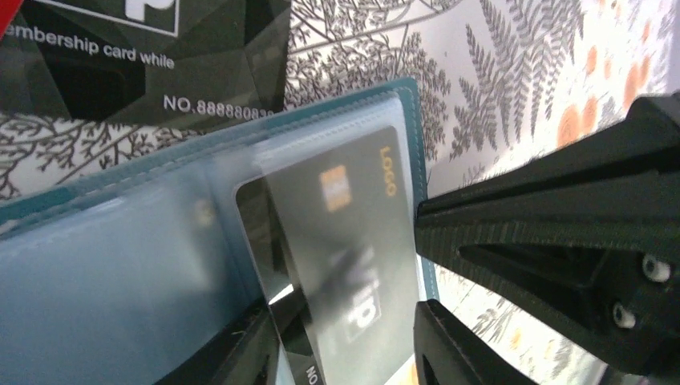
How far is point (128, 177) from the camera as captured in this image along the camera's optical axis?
0.238 feet

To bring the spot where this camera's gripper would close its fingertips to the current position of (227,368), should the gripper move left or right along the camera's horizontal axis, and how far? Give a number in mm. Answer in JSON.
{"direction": "left", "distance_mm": 22}

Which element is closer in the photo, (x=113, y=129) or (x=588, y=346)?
(x=113, y=129)

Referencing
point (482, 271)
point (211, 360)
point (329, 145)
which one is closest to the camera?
point (211, 360)

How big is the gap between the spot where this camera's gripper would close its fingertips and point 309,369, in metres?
0.019

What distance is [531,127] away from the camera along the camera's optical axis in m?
0.194

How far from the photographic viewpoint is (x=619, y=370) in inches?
4.26

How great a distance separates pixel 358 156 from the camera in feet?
0.320

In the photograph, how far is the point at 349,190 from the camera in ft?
0.321

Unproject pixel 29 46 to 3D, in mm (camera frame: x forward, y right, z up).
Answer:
(60, -55, 25)

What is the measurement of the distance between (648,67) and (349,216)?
0.406 metres

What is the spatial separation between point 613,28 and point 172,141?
0.318 metres

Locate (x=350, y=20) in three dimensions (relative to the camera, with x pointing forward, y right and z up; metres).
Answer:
(0.103, 0.003, 0.051)

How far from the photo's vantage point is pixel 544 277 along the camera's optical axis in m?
0.118

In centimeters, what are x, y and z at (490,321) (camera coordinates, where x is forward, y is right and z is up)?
(20.1, 8.7, -7.6)

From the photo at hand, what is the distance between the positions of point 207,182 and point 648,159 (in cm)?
12.0

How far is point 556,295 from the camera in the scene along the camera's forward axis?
114 millimetres

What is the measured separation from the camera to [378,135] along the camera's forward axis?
101mm

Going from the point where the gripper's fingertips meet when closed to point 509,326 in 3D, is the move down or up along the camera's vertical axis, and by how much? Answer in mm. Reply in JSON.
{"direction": "down", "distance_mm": 52}

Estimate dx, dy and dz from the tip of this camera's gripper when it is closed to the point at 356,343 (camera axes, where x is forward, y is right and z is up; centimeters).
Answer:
(1.2, 0.3, -1.3)

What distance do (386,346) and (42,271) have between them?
96 mm

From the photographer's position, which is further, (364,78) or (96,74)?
(364,78)

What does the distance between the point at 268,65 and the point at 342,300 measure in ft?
0.223

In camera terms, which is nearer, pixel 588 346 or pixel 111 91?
pixel 111 91

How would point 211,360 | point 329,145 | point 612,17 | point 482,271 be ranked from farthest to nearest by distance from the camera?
point 612,17 > point 482,271 > point 329,145 > point 211,360

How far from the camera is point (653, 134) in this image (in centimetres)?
10.0

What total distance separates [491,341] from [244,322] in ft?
0.601
